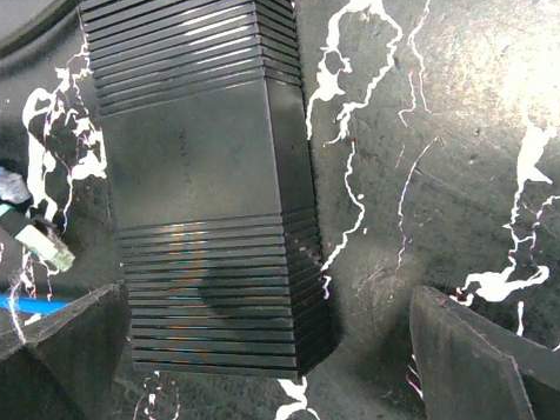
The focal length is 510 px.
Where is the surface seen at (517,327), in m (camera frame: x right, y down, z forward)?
(0.070, 0.035, 0.146)

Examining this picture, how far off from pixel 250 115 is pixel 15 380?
0.300ft

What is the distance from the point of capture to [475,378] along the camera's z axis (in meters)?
0.09

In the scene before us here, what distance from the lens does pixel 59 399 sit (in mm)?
103

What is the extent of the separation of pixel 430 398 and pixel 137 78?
12.9 cm

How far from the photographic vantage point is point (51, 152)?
0.23 meters

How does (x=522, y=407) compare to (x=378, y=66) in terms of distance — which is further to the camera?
(x=378, y=66)

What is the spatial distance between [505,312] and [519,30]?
80 millimetres

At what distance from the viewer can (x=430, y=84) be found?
0.498 ft

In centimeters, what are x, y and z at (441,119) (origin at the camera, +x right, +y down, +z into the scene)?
(4.8, -2.7, 15.1)

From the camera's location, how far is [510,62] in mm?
142

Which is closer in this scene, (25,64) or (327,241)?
(327,241)

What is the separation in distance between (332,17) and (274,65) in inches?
1.07

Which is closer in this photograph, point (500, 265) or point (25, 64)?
point (500, 265)

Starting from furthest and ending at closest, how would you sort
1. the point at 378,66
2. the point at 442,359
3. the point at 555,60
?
the point at 378,66 → the point at 555,60 → the point at 442,359

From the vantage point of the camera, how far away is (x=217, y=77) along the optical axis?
0.501ft

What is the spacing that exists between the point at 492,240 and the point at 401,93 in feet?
0.17

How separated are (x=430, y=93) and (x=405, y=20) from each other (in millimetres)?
23

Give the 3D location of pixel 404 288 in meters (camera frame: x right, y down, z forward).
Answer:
(0.040, 0.025, 0.161)

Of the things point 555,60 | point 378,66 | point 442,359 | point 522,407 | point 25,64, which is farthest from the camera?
point 25,64

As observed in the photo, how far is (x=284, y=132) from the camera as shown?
154mm

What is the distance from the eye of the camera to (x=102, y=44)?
17.0 cm

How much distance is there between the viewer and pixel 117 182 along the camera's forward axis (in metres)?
0.17
